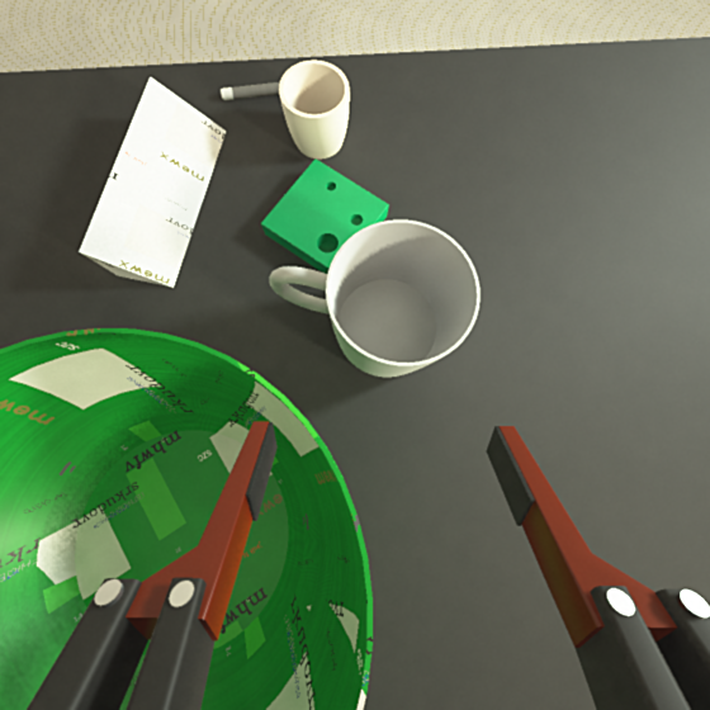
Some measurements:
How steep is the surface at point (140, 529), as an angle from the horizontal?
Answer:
0 degrees
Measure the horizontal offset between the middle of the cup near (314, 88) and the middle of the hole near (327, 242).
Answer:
11 cm
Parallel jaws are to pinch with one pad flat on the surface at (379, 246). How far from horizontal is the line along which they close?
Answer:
2 degrees
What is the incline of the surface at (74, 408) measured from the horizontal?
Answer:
57 degrees
